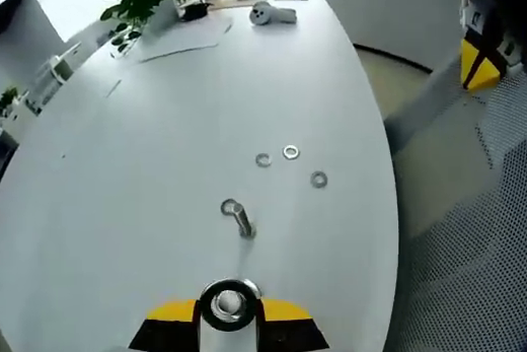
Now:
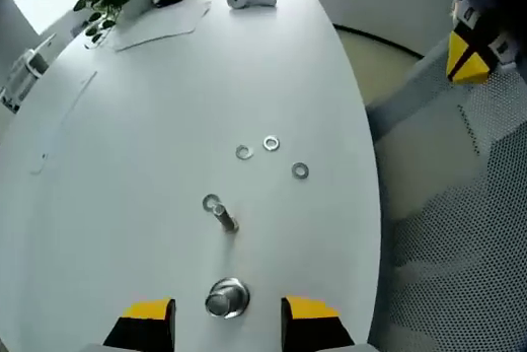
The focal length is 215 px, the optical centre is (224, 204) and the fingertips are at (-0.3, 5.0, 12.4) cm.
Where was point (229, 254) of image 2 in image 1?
[246, 257]
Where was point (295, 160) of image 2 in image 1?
[314, 168]
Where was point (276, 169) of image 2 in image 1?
[295, 177]
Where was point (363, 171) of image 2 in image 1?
[380, 182]
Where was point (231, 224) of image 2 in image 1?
[249, 229]
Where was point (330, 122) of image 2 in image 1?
[349, 133]
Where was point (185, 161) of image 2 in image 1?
[205, 167]
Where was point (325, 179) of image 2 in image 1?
[344, 188]
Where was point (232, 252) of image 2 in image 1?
[249, 255]
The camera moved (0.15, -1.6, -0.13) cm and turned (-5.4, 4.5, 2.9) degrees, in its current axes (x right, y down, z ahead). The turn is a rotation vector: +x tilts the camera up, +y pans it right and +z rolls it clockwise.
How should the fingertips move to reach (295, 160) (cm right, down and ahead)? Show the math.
Match in image 1: (314, 168)
Lens distortion: small
Corrected for the turn = (314, 168) rotated by (5.4, -4.5, -2.9) degrees = (294, 144)
Disparity in y = 144 - 160 = -16 px
Pixels from centre = 144 - 204 = -60 px
Depth = (focal length * move down - pixels from centre * move ahead) / disparity = (215 * (-1.6) - (-60) * (-0.13)) / (-16) = (-344 - 7.8) / (-16) = -351.8 / (-16) = 22.0 cm
Right of the camera ~ 7.7 cm
Down from the camera ~ -4.8 cm
From the fingertips = (right, down, depth) - fingertips = (7.7, -4.8, 22.0) - (-0.3, 5.0, 12.4) = (8.0, -9.8, 9.6) cm
Between the fingers? no
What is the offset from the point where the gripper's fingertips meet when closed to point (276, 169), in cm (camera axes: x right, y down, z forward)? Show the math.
Match in image 1: (295, 177)
Lens distortion: too large to triangulate
Depth ~ 22.8 cm
Right of the camera ~ 5.7 cm
Down from the camera ~ -3.8 cm
From the fingertips = (right, down, depth) - fingertips = (5.7, -3.8, 22.8) - (-0.3, 5.0, 12.4) = (6.0, -8.8, 10.4) cm
Between the fingers? no
